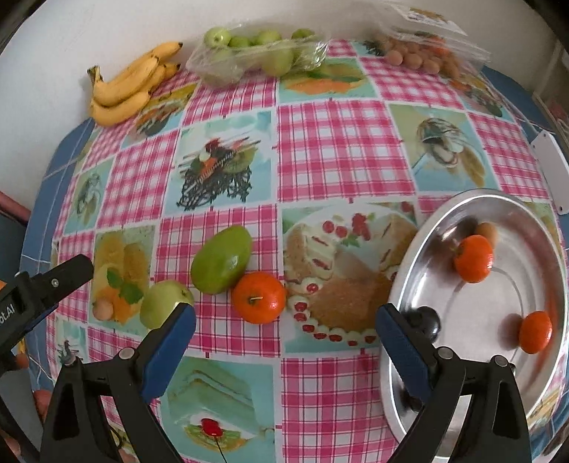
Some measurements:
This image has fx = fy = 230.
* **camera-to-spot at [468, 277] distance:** 12.7 centimeters
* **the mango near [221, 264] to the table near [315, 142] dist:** 14.1 centimeters
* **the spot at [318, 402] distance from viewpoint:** 13.4 centimeters
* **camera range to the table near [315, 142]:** 20.6 centimeters
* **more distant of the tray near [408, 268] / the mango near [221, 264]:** The mango
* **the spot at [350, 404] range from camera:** 13.0 centimeters
